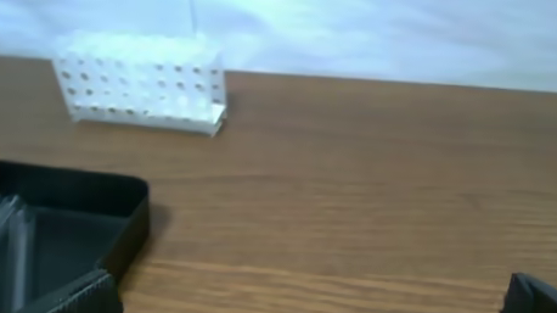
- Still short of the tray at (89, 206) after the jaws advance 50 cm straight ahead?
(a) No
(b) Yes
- (a)
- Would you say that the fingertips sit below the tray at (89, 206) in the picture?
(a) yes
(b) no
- (a)
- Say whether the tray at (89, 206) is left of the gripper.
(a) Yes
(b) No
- (a)
